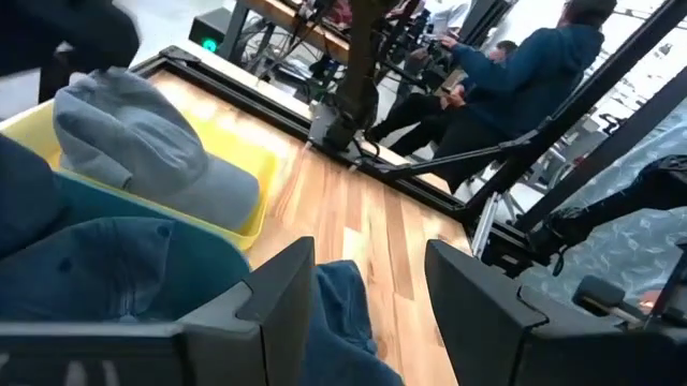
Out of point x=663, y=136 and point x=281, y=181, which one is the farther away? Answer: Point x=663, y=136.
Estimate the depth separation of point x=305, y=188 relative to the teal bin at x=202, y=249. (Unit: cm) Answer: 33.4 cm.
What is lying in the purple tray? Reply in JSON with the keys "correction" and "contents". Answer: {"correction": "the tray is yellow, not purple", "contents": "a grey cap"}
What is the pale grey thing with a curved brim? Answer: a baseball cap
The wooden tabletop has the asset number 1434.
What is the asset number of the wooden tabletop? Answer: 1434
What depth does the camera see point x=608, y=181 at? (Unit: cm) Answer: 257.0 cm.
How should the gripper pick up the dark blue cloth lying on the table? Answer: Pinch a loose fold of the fabric and lift it slowly so it doesn't snag.
